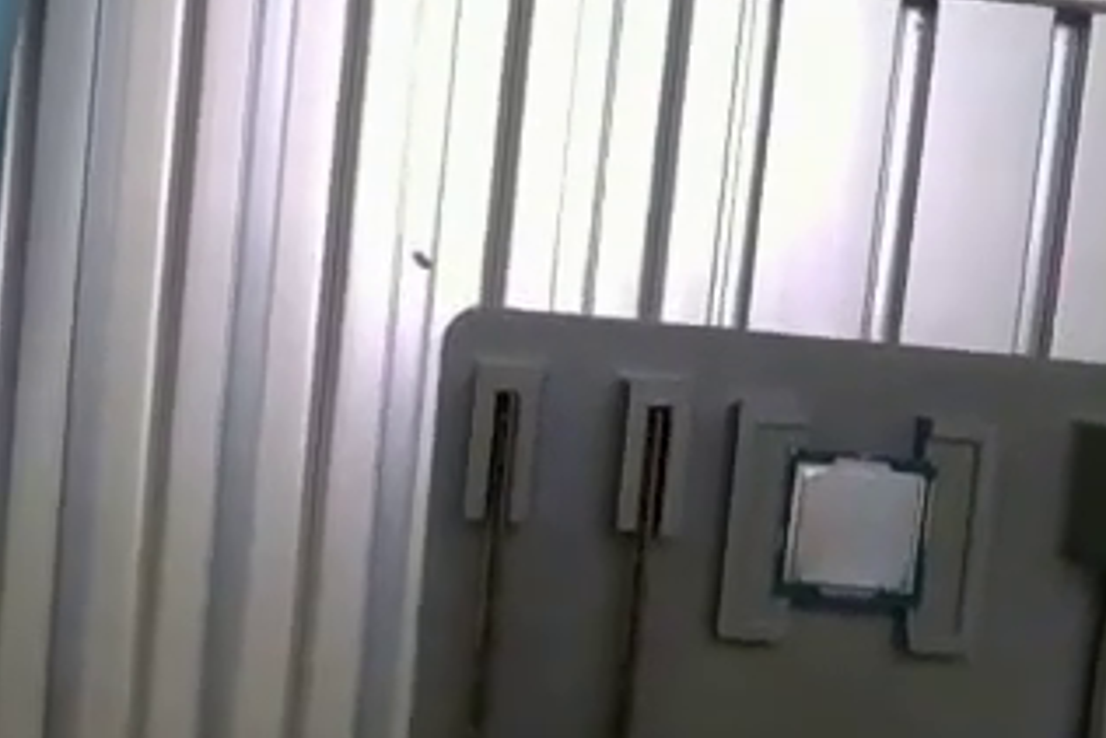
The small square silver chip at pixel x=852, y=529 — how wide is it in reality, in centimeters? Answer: 3.3 cm
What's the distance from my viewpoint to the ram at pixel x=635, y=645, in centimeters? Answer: 34.2 cm
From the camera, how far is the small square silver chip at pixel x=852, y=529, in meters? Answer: 0.336 m
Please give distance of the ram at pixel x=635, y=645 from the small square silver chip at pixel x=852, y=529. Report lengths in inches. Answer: 2.4 in
